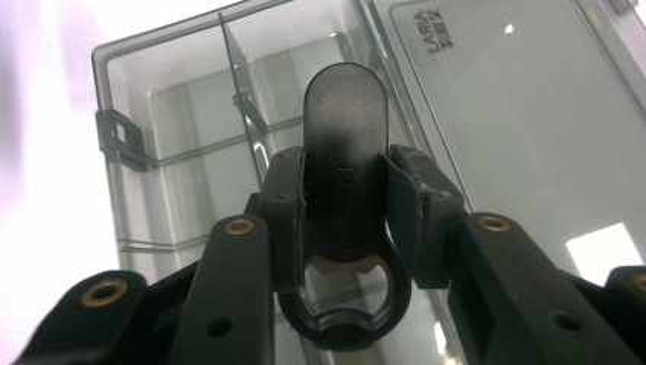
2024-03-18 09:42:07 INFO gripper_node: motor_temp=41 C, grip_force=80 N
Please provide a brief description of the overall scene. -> A black gripper holds an object with a rounded handle and an open ring-shaped end above a transparent, compartmented plastic box. The box is open, with its clear lid lying to the right, and it rests on a bright, pale surface.
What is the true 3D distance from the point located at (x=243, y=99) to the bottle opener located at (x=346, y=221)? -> Approximately 132 millimeters.
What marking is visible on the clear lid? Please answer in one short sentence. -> Dark printed lettering is visible near one edge of the lid.
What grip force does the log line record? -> 80 N
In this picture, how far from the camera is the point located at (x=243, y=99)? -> Approximately 194 millimeters.
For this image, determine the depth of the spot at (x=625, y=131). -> Approximately 166 millimeters.
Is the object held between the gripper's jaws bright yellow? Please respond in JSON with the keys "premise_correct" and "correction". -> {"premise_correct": false, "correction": "The object held between the jaws is black, not bright yellow."}
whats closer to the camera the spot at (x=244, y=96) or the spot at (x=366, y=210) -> The spot at (x=366, y=210).
